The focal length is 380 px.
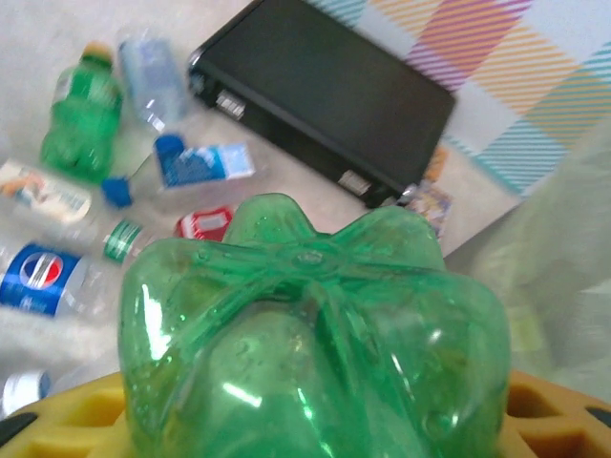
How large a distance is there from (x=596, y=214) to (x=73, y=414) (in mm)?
220

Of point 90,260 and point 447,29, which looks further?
point 447,29

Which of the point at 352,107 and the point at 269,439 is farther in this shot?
the point at 352,107

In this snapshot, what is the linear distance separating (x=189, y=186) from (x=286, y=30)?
0.250m

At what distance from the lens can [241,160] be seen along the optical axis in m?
0.385

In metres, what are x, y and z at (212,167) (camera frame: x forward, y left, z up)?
(0.371, 0.088, 0.062)

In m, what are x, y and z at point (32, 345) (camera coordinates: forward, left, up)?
(0.316, 0.228, -0.099)

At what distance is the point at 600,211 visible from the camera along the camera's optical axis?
17.9 centimetres

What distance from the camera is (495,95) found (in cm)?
49.9

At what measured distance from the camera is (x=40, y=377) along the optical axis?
0.902ft

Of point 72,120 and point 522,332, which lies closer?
point 522,332

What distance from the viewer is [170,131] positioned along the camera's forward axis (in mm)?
401

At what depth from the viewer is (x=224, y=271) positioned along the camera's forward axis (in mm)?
80

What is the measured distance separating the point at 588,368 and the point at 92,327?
35.9 centimetres

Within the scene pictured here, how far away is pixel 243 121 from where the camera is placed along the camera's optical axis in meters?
0.445

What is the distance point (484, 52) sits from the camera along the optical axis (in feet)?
1.547

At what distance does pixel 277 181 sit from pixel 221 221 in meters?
0.122
